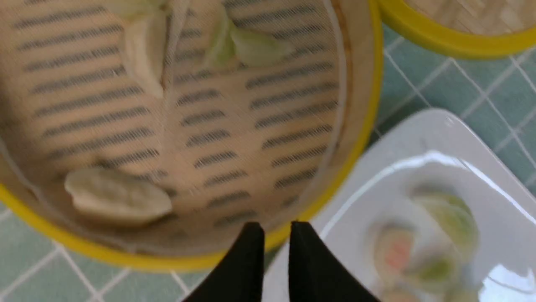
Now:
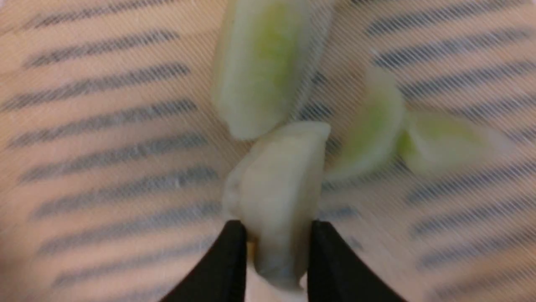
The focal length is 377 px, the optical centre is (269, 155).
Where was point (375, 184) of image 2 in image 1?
[229, 77]
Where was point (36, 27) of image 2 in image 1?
out of view
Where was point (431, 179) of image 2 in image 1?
[260, 75]
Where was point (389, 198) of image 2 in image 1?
[237, 85]
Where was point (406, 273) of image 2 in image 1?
[248, 128]
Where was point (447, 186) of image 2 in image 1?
[270, 80]
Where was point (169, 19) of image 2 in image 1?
out of view
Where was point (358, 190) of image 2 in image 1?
[219, 80]
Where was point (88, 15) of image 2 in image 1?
out of view
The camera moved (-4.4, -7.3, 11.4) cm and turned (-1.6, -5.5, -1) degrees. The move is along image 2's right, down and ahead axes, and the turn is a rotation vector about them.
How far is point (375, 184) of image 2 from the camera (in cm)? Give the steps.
Same point in image 1: (229, 77)
Lens distortion: small
Corrected for the turn = (229, 77) rotated by (1.6, 5.5, 1) degrees = (267, 66)
Disparity in y = 66 − 184 = -118 px
Pixels from centre = 66 − 155 = -89 px
Depth = (focal length × move down − pixels from centre × move ahead) ÷ disparity = (377 × (-7.3) − (-89) × 11.4) ÷ (-118) = (-2752.1 − (-1014.6)) ÷ (-118) = -1737.5 ÷ (-118) = 14.7 cm
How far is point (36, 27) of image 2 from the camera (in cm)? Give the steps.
Same point in image 1: out of view, so can't triangulate
Depth by eye ≈ 14.0 cm
